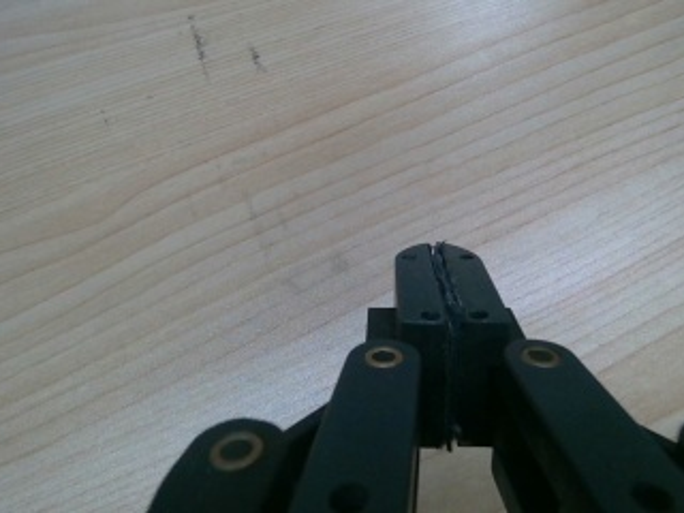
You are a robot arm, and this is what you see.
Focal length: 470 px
The distance separating the surface at (402, 276) and the surface at (505, 144) is roughly 92 mm.
The z-distance from the camera to the surface at (505, 144) is 159 mm.
The surface at (402, 276) sits 92 mm from the camera.
The estimated distance from the surface at (400, 110) to the surface at (533, 298) is 85 mm.
The distance between the lens and the surface at (522, 174) is 153 mm.
With the surface at (526, 464) set to zero depth, the surface at (400, 110) sits at 107 mm.
Taking depth into account, the surface at (612, 420) and the surface at (522, 174) are 113 mm apart.
